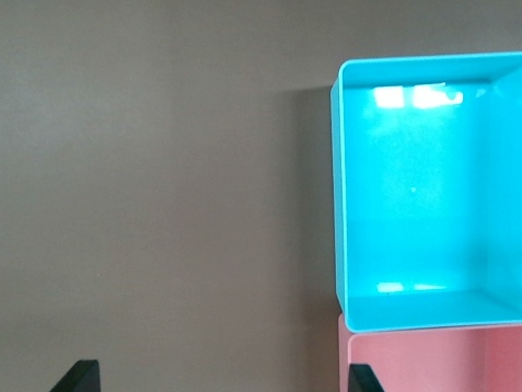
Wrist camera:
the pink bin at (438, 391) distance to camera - 24.3 inches
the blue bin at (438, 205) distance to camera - 23.6 inches
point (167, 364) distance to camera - 23.8 inches
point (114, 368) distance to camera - 23.8 inches
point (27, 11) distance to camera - 22.2 inches
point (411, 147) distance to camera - 23.3 inches
